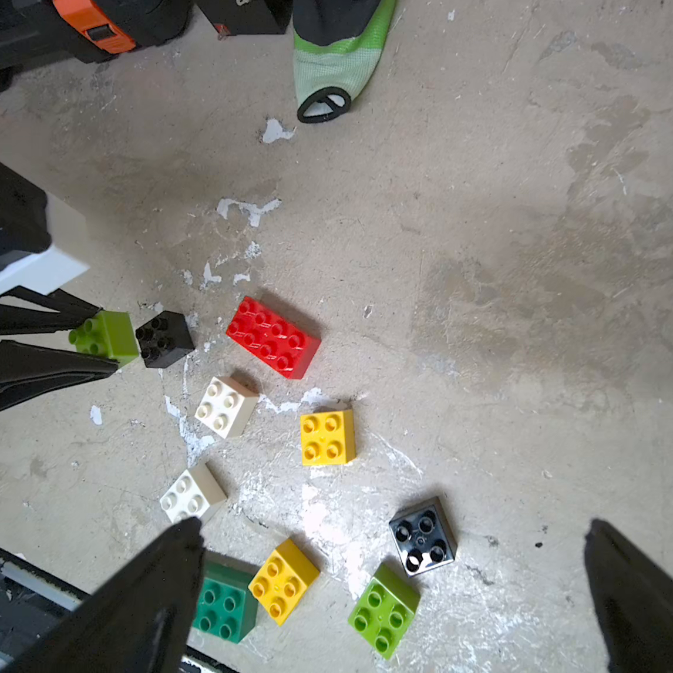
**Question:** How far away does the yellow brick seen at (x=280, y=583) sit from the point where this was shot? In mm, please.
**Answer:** 261 millimeters

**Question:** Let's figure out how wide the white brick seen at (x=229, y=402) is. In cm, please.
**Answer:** 3.7 centimeters

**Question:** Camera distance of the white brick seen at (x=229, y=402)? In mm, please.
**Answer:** 287 millimeters

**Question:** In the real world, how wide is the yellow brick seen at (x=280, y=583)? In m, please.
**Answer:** 0.032 meters

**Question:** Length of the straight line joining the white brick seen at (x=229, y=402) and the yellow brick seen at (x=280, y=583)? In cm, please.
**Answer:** 11.7 centimeters

